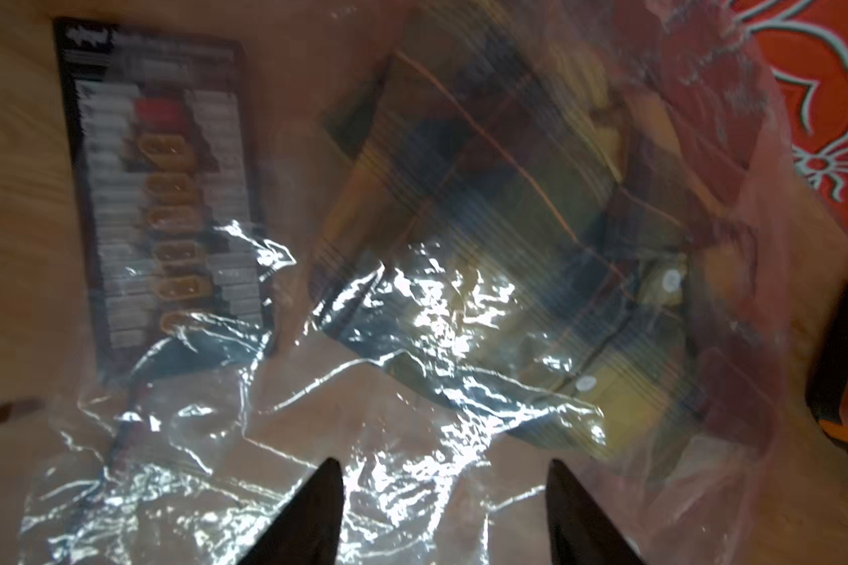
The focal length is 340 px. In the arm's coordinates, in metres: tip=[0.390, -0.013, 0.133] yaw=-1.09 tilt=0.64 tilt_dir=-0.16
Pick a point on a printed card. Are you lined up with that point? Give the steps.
Printed card: at (162, 192)
Going straight down, the gripper lands at: (360, 382)
Error right in the picture ≈ -0.093 m
Error up in the picture ≈ 0.092 m
Picture right, in the arm's axes = (cos(yaw), sin(yaw)) = (cos(-1.09), sin(-1.09)) = (0.462, -0.887)
Picture up, in the arm's axes = (-sin(yaw), cos(yaw)) = (0.887, 0.462)
Move = error right × picture right + error up × picture up = -0.093 × (0.462, -0.887) + 0.092 × (0.887, 0.462) = (0.039, 0.125) m
New position = tip + move = (0.390, -0.013) + (0.039, 0.125) = (0.429, 0.112) m
Distance to move = √(0.039² + 0.125²) = 0.131 m
Lined up (within 0.02 m)? 0.131 ≥ 0.02, so no
